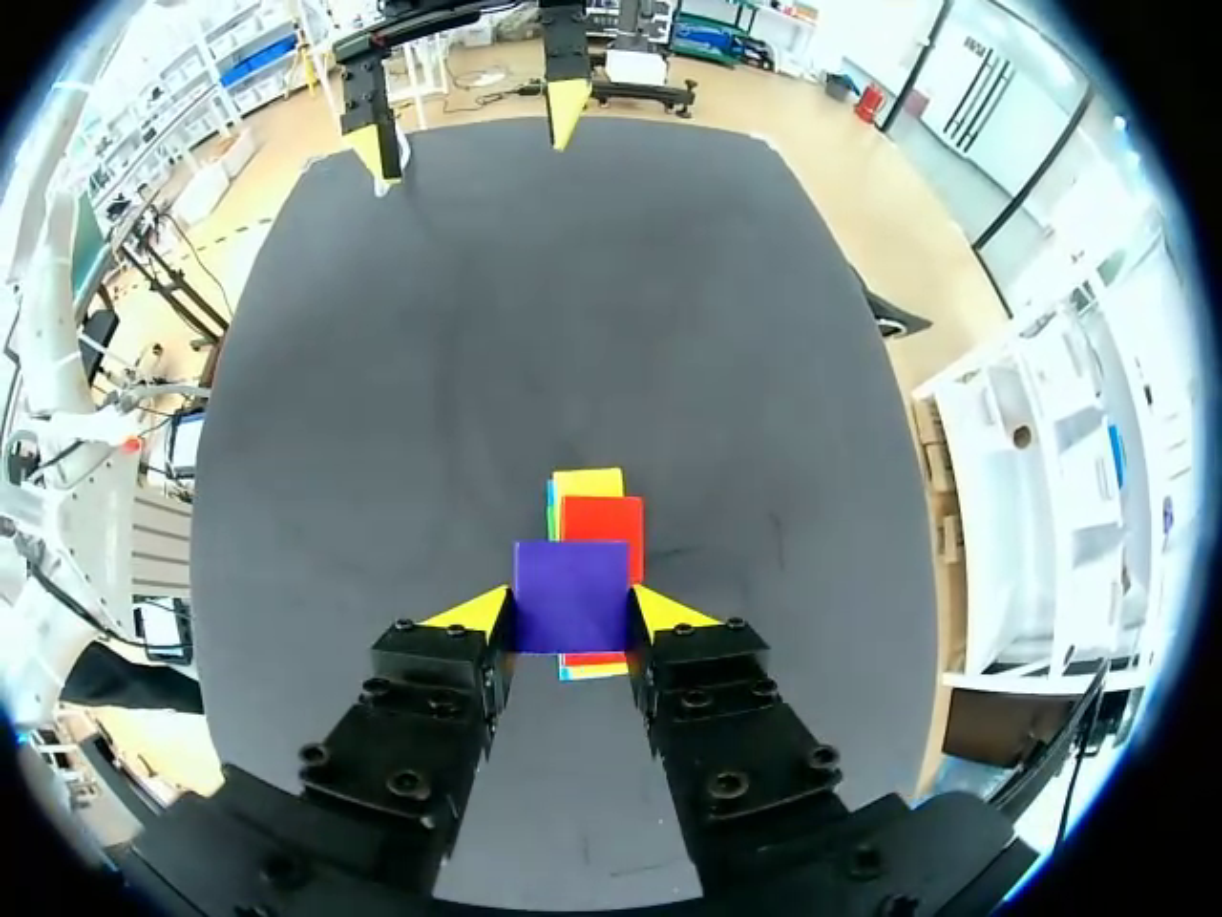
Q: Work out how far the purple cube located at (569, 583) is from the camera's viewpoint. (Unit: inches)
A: 5 inches
